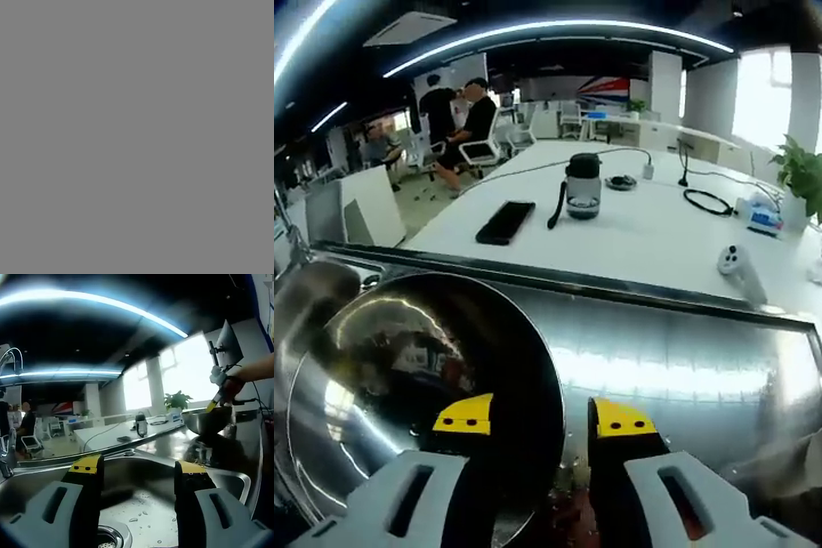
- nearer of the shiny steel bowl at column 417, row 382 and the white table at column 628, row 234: shiny steel bowl
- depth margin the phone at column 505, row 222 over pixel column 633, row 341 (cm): 26.3
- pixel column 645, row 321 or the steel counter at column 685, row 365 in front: steel counter at column 685, row 365
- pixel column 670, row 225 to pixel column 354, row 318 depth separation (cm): 33.5
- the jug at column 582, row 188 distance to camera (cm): 45.4
